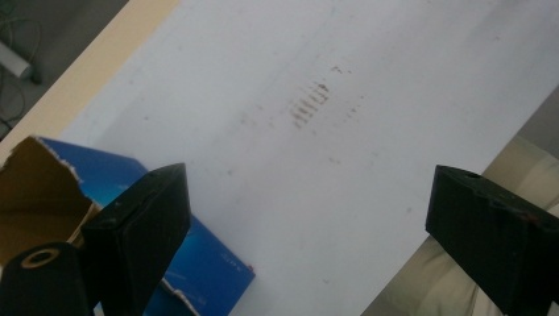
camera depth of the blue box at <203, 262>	31 cm
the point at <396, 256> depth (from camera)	37 cm
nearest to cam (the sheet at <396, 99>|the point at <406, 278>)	The sheet at <396, 99>
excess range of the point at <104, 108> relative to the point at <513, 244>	37 cm
